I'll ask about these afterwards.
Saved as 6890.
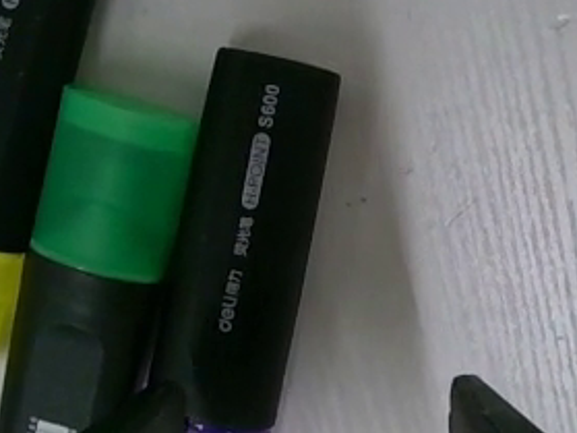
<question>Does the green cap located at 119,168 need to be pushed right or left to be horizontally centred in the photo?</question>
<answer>Right.</answer>
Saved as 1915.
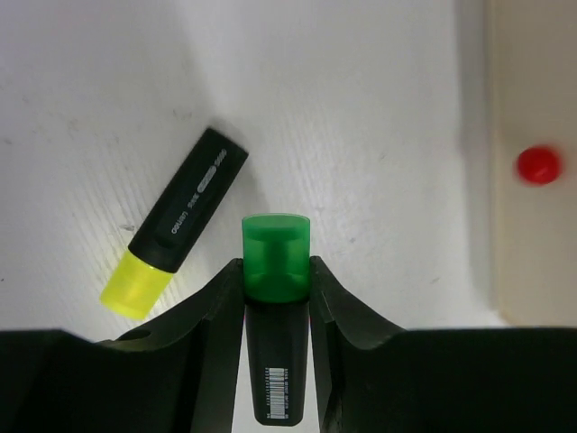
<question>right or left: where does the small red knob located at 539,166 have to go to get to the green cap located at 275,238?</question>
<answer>Left.</answer>
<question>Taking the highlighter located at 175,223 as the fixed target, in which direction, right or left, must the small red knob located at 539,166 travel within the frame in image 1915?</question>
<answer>Left.</answer>
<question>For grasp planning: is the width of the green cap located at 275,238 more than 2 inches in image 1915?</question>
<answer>No.</answer>
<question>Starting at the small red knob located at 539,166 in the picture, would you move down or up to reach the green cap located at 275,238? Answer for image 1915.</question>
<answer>Down.</answer>
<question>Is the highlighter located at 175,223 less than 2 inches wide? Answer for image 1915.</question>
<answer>Yes.</answer>
